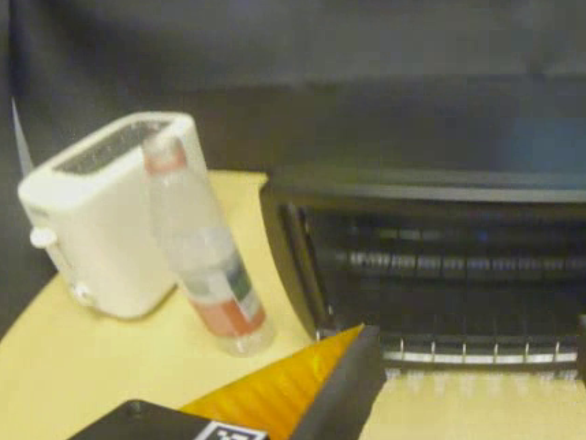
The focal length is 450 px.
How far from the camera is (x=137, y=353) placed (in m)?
0.444

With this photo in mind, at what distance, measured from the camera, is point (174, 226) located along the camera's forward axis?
328mm

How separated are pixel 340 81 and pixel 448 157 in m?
0.339

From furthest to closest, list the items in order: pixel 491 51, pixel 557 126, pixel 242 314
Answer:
1. pixel 491 51
2. pixel 242 314
3. pixel 557 126

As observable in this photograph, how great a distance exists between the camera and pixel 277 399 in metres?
0.113

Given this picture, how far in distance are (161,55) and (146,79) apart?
2.45 inches

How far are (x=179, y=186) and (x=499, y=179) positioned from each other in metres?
0.221

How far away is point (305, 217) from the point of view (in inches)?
12.01

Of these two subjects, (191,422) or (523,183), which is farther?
(523,183)

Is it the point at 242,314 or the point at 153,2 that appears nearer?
the point at 242,314

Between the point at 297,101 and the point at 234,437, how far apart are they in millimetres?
578

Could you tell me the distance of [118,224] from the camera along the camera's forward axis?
43.0 centimetres

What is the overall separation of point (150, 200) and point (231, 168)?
0.425 meters

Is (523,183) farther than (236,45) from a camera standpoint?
No

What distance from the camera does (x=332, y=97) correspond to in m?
0.588

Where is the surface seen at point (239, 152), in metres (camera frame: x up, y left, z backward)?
(0.120, 0.091, -0.713)

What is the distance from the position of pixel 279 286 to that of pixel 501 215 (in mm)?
309

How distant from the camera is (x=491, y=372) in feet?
1.086

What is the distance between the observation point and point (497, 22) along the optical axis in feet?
1.477

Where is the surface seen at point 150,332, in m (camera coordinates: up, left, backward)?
(-0.147, 0.172, -0.470)

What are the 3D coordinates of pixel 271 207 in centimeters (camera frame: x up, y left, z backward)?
(0.9, 1.5, -29.5)

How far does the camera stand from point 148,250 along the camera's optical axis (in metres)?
0.477

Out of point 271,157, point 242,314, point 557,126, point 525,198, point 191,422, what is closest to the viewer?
point 191,422
